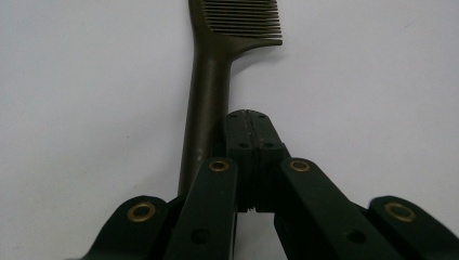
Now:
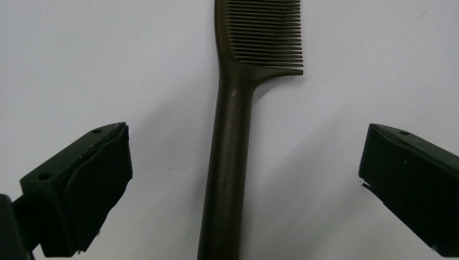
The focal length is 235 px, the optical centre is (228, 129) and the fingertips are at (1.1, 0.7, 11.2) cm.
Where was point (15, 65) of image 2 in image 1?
out of view
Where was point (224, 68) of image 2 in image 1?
[200, 39]
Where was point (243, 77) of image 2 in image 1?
[220, 47]
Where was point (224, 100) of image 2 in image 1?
[201, 67]
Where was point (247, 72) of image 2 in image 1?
[224, 43]
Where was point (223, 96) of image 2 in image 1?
[199, 64]
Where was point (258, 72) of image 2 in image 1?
[236, 43]
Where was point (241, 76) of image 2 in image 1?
[218, 46]
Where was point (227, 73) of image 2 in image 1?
[203, 43]
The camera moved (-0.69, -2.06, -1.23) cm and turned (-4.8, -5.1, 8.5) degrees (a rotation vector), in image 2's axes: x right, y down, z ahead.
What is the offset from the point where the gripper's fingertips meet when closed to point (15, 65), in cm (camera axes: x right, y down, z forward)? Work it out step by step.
Match in image 1: out of view, so can't triangulate
Estimated depth ~ 15.6 cm
Right of the camera ~ -14.3 cm
Down from the camera ~ -4.3 cm
Offset = (right, down, depth) - fingertips = (-14.3, -4.3, 15.6) - (1.1, 0.7, 11.2) = (-15.4, -5.0, 4.4) cm
Between the fingers? no
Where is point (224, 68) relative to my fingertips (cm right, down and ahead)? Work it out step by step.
Match in image 1: (200, 39)
Lens distortion: small
Without the rotation = (200, 39) rotated by (4.8, 5.1, -8.5) degrees = (206, 20)
Parallax in y = 20 - 68 = -48 px
Pixels from centre = 20 - 129 = -109 px
Depth = (focal length * move down - pixels from centre * move ahead) / parallax = (235 * (-2.06) - (-109) * (-1.23)) / (-48) = (-484.1 - 134.07) / (-48) = -618.17 / (-48) = 12.9 cm
Right of the camera = (x - centre x) * depth / focal length = (224 - 228) * 12.9 / 235 = -0.2 cm
Down from the camera = (y - centre y) * depth / focal length = (68 - 129) * 12.9 / 235 = -3.3 cm
Offset = (right, down, depth) - fingertips = (-0.2, -3.3, 12.9) - (1.1, 0.7, 11.2) = (-1.3, -4.0, 1.7) cm
Between the fingers? no
